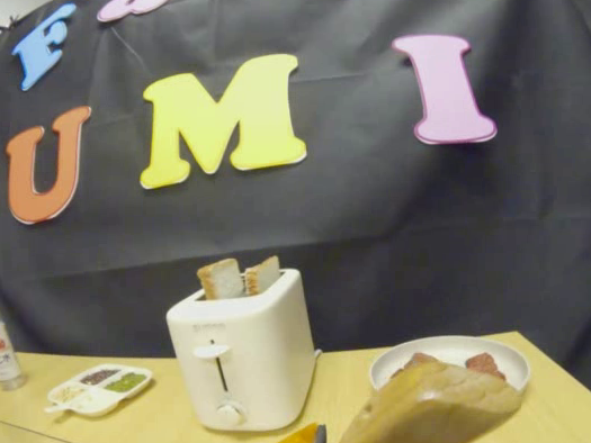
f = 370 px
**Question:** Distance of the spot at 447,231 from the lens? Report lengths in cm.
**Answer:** 61.5 cm.

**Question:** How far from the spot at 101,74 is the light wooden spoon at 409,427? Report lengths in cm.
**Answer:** 99.8 cm.

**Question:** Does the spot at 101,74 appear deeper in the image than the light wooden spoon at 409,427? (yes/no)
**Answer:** Yes.

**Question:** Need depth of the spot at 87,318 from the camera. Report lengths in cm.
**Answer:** 69.8 cm.

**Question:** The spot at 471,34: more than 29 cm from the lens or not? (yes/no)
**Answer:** Yes.

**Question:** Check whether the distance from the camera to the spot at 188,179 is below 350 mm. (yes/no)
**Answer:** No.

